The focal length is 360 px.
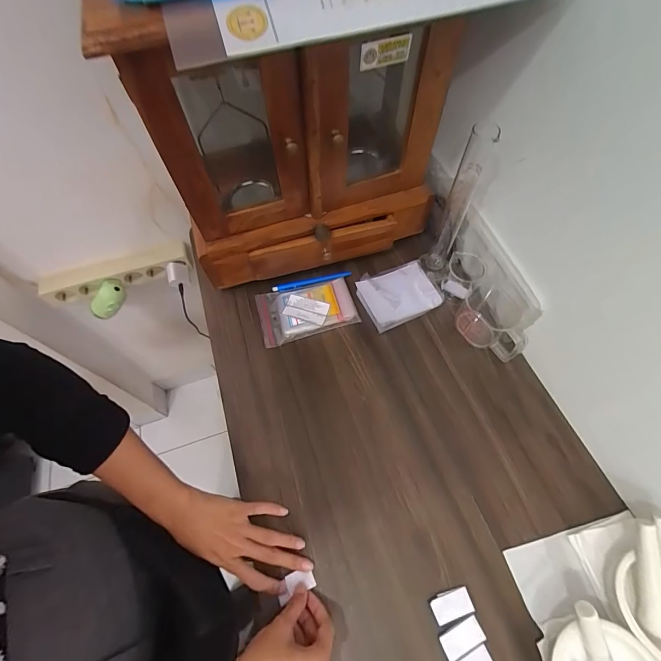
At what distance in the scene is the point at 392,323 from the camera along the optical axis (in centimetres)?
54.9

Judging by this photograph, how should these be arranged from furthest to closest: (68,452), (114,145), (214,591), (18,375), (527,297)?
(114,145)
(527,297)
(214,591)
(68,452)
(18,375)

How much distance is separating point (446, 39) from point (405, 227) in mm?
281

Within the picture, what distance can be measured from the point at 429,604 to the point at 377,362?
0.956 ft

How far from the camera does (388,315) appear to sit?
0.54 m

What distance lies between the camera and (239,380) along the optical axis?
0.55m

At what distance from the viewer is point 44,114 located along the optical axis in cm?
48.7

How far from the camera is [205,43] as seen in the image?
0.26 meters

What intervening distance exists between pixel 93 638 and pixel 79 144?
0.64m

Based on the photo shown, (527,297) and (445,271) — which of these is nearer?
(527,297)

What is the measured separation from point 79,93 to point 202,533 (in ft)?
1.94

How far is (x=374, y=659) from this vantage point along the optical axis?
1.355 ft

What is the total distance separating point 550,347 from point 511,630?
1.141ft

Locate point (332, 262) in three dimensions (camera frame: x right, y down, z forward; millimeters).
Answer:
(2, -120, 615)

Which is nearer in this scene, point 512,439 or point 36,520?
point 36,520

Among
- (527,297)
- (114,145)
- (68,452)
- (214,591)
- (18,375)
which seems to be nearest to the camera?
(18,375)

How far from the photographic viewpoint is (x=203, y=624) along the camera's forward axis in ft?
1.33

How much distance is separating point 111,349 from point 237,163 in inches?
28.93

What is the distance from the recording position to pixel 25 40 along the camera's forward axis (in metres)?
0.38

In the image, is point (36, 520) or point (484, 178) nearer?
point (36, 520)

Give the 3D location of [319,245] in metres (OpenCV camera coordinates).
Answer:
(-0.018, -0.135, 0.556)

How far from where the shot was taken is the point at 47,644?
0.947 ft

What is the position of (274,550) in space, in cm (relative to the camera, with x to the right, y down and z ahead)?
(-6.6, 25.5, 43.6)
